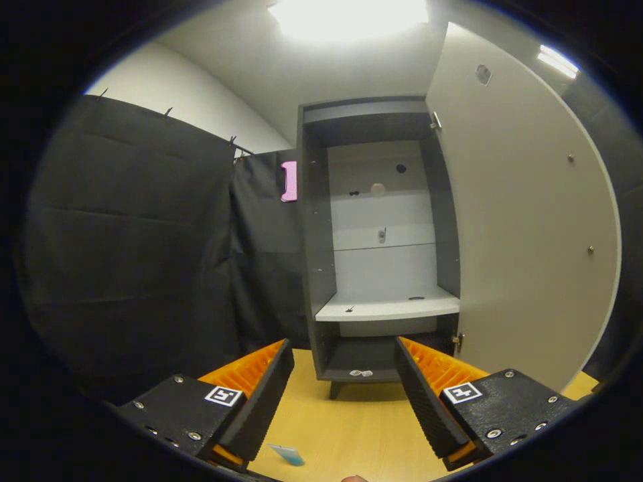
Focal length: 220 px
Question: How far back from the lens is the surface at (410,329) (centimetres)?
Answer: About 63 cm.

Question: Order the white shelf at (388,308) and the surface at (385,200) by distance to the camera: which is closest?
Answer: The white shelf at (388,308).

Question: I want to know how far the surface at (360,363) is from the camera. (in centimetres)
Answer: About 49 cm.

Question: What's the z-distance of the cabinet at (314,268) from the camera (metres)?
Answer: About 0.51 m.

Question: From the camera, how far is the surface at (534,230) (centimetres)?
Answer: About 16 cm.

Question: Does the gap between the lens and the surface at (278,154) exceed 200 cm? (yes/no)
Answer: No.

